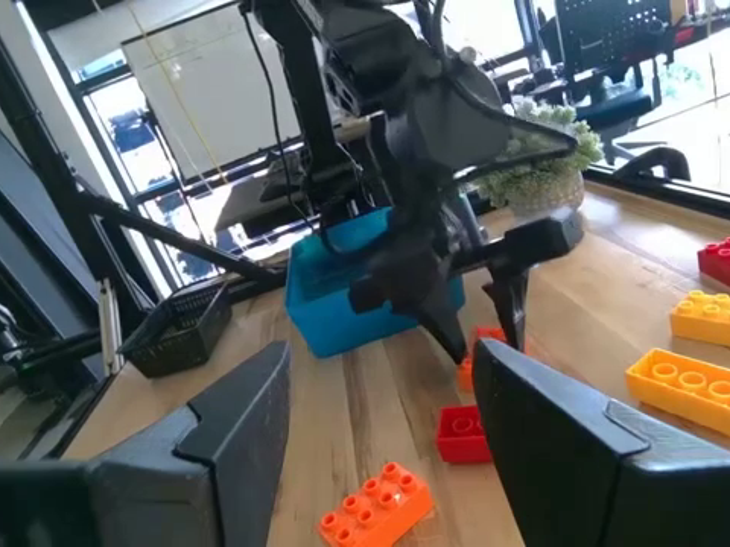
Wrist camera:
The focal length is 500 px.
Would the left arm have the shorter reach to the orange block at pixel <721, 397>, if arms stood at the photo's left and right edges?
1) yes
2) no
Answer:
2
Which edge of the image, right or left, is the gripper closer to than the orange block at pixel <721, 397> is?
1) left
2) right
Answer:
1
